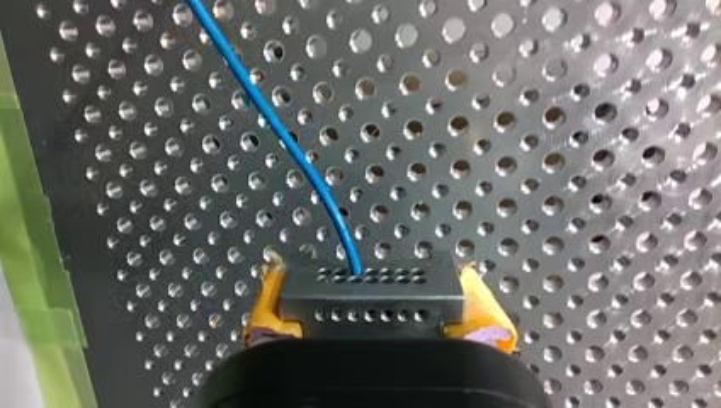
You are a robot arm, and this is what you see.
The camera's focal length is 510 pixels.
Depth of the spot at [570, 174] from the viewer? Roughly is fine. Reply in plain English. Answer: The z-distance from the camera to the spot at [570, 174] is 23 cm.
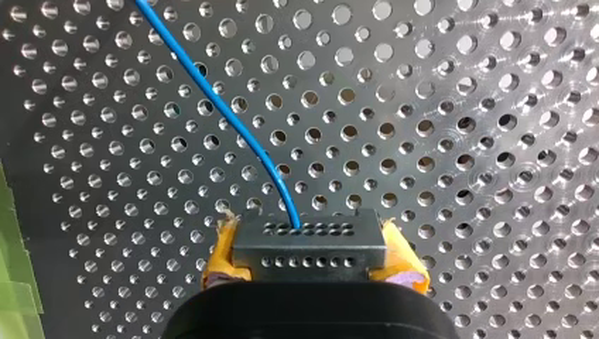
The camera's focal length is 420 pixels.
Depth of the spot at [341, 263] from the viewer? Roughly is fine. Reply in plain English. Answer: The z-distance from the camera to the spot at [341, 263] is 12 cm.
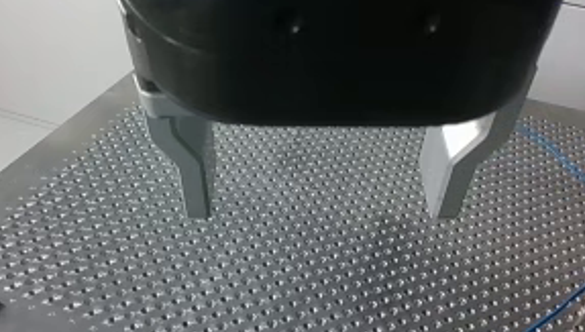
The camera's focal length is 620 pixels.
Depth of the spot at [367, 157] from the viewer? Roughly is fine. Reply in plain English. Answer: The z-distance from the camera to the spot at [367, 157] is 80 cm.
